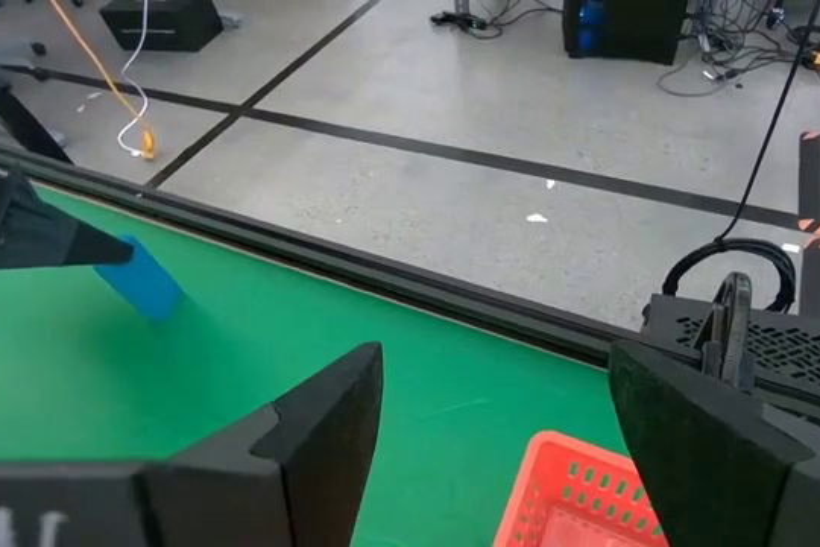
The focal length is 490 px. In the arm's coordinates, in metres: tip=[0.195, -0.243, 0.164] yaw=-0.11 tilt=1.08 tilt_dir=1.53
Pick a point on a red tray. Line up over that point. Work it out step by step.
Red tray: pixel (589, 494)
Where the gripper would land: (509, 510)
Error right in the picture ~ 0.037 m
Error up in the picture ~ 0.013 m
Picture right, in the arm's axes = (cos(yaw), sin(yaw)) = (cos(-0.11), sin(-0.11)) = (0.994, -0.110)
Picture up, in the arm's axes = (-sin(yaw), cos(yaw)) = (0.110, 0.994)
Move = error right * picture right + error up * picture up = 0.037 * (0.994, -0.110) + 0.013 * (0.110, 0.994) = (0.038, 0.009) m
Goal = tip + move = (0.195, -0.243) + (0.038, 0.009) = (0.233, -0.234) m
Distance to move = sqrt(0.038**2 + 0.009**2) = 0.039 m
Lined up to begin with (within 0.02 m)? 0.039 >= 0.02, so no
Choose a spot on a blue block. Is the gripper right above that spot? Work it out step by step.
Blue block: pixel (140, 280)
Where the gripper would land: (509, 510)
Error right in the picture ~ -0.244 m
Error up in the picture ~ 0.163 m
Picture right, in the arm's axes = (cos(yaw), sin(yaw)) = (cos(-0.11), sin(-0.11)) = (0.994, -0.110)
Picture up, in the arm's axes = (-sin(yaw), cos(yaw)) = (0.110, 0.994)
Move = error right * picture right + error up * picture up = -0.244 * (0.994, -0.110) + 0.163 * (0.110, 0.994) = (-0.225, 0.189) m
Goal = tip + move = (0.195, -0.243) + (-0.225, 0.189) = (-0.030, -0.054) m
Distance to move = sqrt((-0.225)**2 + 0.189**2) = 0.294 m
Lined up (within 0.02 m)? 0.294 >= 0.02, so no
